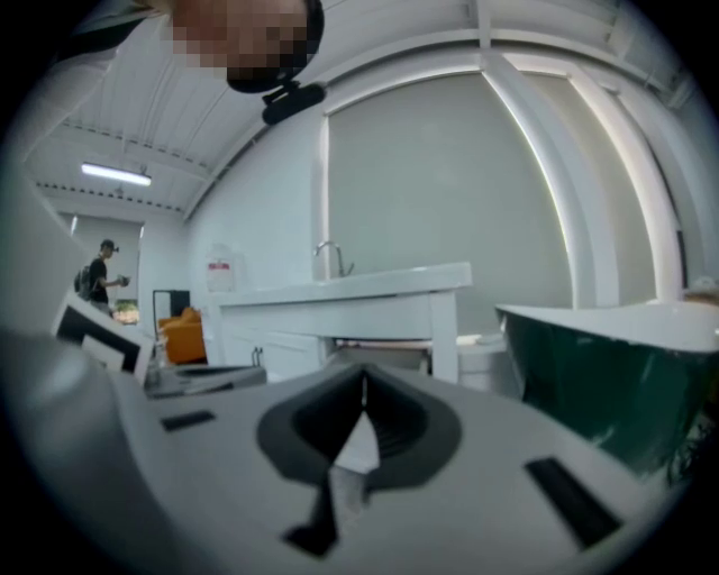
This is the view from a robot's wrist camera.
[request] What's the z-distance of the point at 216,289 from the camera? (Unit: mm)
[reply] It's roughly 1290 mm from the lens.
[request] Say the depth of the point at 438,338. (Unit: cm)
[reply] Looks like 31.4 cm.
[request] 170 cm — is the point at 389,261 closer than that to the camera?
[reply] yes
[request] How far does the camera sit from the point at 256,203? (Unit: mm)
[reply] About 1348 mm from the camera.
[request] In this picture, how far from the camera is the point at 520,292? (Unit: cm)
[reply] It's roughly 71.4 cm from the lens.
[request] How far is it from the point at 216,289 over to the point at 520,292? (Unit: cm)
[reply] Just about 229.8 cm.
